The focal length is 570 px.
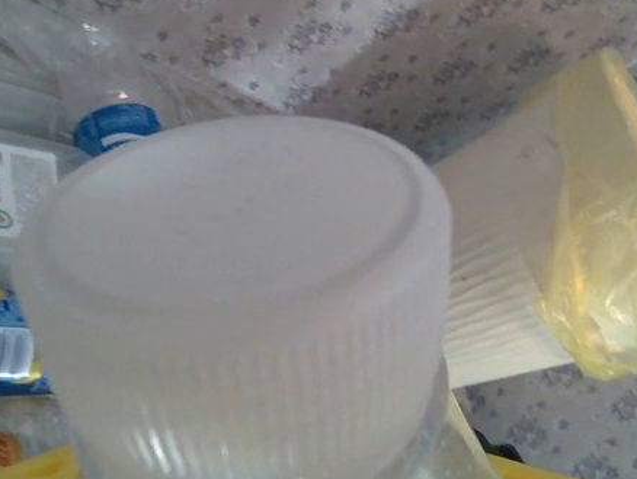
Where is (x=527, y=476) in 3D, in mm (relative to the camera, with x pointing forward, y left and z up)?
(80, -29, -33)

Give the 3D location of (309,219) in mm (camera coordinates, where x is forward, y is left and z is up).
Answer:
(68, 1, 2)

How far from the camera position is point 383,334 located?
62 mm

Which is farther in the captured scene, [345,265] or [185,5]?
[185,5]

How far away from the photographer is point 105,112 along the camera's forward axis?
0.386 m

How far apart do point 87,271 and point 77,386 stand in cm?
1.3

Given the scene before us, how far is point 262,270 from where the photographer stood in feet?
0.203

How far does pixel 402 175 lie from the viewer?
0.076 meters

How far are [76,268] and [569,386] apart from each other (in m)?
0.751

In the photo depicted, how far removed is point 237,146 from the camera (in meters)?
0.081

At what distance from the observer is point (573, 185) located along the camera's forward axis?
441mm

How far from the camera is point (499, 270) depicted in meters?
0.481

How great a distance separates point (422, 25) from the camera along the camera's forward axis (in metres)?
0.591

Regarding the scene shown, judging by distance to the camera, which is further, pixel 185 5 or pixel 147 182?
pixel 185 5

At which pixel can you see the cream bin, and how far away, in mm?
(567, 270), 441 mm

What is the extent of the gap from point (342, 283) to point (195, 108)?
523mm

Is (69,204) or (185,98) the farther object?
(185,98)

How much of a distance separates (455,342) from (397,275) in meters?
0.495
